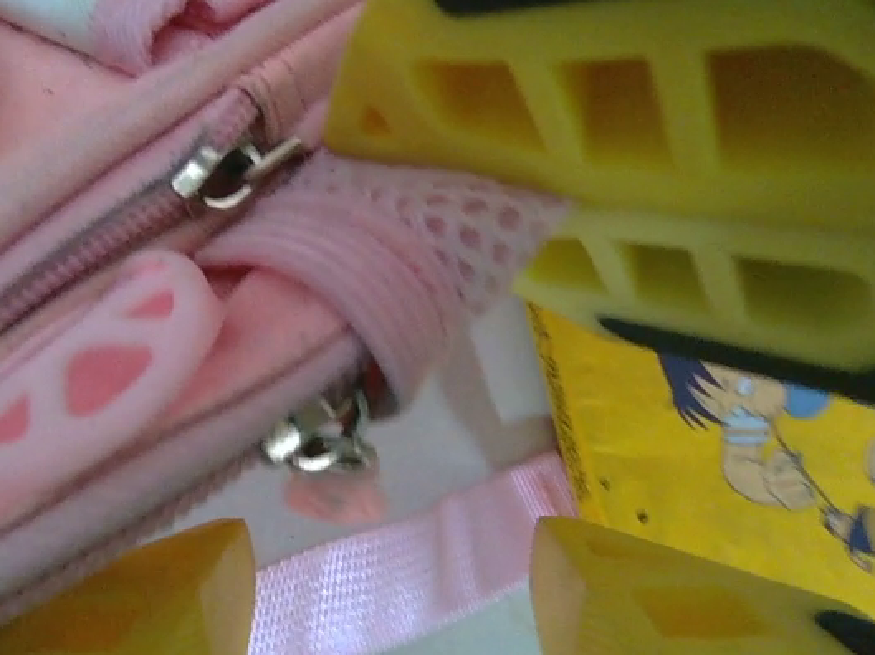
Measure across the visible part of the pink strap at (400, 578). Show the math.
Physical span ≈ 2.5 cm
Edges: (380, 528), (423, 634)
Span in the image = √((423 − 380)² + (634 − 528)²) = 114 px
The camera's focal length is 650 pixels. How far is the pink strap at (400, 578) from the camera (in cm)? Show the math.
Depth = focal length × physical span ÷ span in the image = 650 × 2.5 ÷ 114 = 14.3 cm
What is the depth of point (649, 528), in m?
0.156
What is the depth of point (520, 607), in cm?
15.4
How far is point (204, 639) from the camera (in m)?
0.071
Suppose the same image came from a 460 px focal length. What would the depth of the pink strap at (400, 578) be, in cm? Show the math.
Depth = focal length × physical span ÷ span in the image = 460 × 2.5 ÷ 114 = 10.1 cm
